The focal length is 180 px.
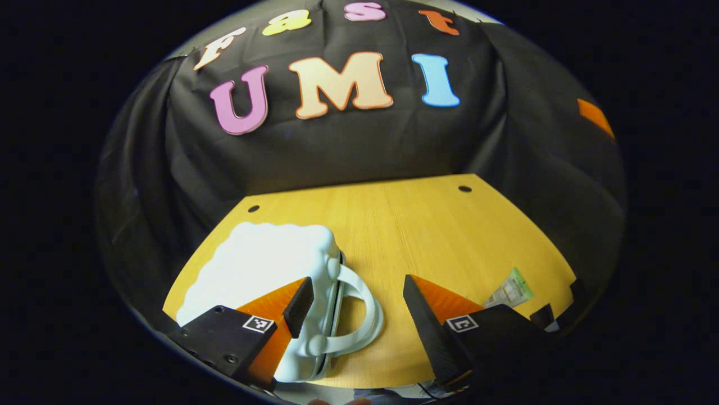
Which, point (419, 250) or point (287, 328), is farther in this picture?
point (419, 250)

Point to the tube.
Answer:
(510, 289)

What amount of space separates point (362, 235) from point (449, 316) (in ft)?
1.329

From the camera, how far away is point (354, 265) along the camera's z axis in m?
0.383

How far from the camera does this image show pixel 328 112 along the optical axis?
19.55 inches

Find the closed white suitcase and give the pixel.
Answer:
(264,275)

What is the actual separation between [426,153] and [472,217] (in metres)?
0.302

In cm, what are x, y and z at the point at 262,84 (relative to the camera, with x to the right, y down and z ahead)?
(-32.7, -46.5, 40.3)

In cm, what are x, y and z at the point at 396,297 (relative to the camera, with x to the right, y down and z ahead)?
(7.2, 19.9, 29.6)

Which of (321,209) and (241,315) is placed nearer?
(241,315)

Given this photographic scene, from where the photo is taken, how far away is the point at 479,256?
352 millimetres

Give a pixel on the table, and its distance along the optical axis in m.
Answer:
[427,236], 0.444 m

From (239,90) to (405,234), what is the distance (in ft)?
2.587

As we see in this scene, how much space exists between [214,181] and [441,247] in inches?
34.73

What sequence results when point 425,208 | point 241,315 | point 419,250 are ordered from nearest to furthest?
point 241,315, point 419,250, point 425,208

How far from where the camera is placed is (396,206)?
0.570m

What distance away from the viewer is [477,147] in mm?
569

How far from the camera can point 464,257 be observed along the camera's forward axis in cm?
36.0

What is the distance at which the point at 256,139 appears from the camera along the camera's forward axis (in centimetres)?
53.5

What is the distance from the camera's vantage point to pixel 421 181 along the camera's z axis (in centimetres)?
68.1
